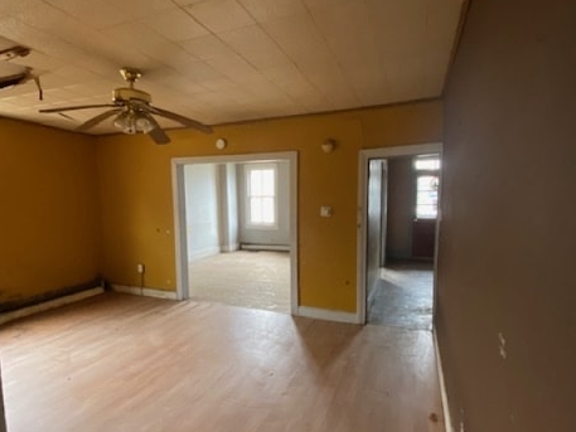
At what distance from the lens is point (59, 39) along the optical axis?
2.01m

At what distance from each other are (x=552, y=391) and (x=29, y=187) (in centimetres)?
504

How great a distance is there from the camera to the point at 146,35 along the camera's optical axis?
6.44ft

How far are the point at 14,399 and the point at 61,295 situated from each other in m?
2.42

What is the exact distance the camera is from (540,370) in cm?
71

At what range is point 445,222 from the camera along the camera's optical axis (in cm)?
265

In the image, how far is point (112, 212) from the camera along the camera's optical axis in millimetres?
4994

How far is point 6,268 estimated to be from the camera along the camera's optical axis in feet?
12.8

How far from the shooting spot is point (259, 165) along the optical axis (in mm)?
8676

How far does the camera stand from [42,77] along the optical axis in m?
2.62

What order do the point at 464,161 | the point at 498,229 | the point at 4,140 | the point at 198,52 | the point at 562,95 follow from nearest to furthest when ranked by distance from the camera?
1. the point at 562,95
2. the point at 498,229
3. the point at 464,161
4. the point at 198,52
5. the point at 4,140

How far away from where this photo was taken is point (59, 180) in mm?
4471

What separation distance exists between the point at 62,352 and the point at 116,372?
0.76 meters

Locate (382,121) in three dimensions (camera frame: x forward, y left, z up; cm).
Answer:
(346, -94, 94)

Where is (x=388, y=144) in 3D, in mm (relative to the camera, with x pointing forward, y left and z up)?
(3433, -994, 706)

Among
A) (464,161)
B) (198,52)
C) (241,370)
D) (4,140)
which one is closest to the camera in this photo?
(464,161)

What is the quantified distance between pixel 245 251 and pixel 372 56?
265 inches

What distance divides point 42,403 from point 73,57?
233 centimetres

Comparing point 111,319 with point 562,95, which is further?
point 111,319

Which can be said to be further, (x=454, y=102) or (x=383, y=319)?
(x=383, y=319)

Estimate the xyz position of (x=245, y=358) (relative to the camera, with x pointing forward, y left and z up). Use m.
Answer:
(2.96, 0.38, -1.25)

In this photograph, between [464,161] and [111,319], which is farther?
[111,319]

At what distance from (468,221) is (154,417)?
219cm
